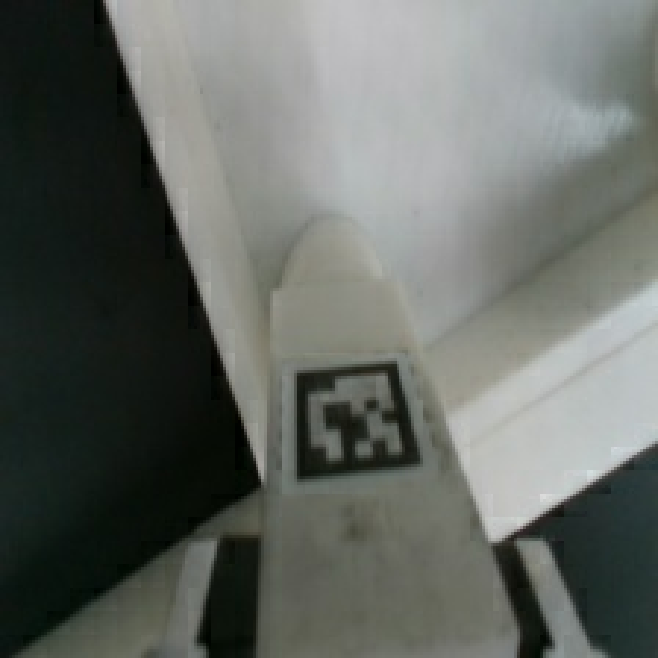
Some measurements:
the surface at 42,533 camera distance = 16 cm
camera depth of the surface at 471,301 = 14 cm
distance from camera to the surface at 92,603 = 17 cm
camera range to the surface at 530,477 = 13 cm
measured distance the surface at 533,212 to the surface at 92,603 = 17 cm
